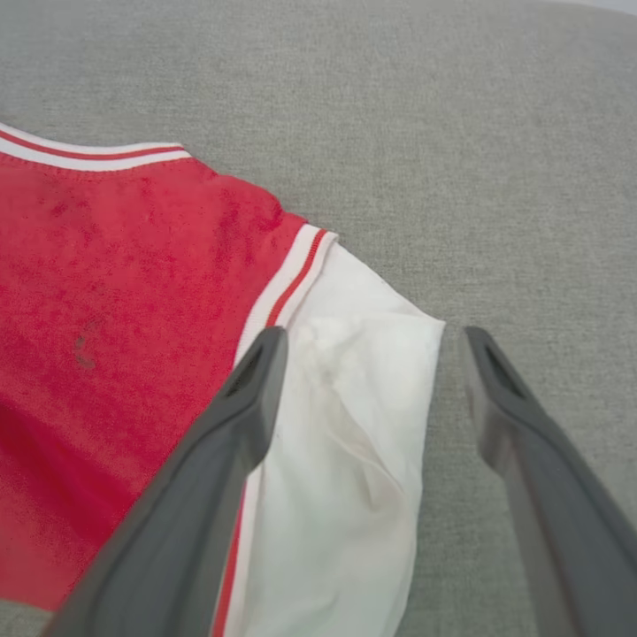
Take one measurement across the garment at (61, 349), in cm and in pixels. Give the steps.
Physical size ≈ 19.3 cm
Endpoints: (33, 603), (84, 147)
Apparent size = √((84 - 33)² + (603 - 147)²) = 459 px
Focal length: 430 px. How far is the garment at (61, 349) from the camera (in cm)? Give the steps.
Depth = focal length · physical size / apparent size = 430 · 19.3 / 459 = 18.1 cm
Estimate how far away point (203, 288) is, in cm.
17.6
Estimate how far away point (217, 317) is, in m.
0.173
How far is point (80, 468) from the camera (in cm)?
14.7
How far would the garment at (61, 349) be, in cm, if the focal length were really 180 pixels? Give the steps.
Depth = focal length · physical size / apparent size = 180 · 19.3 / 459 = 7.6 cm
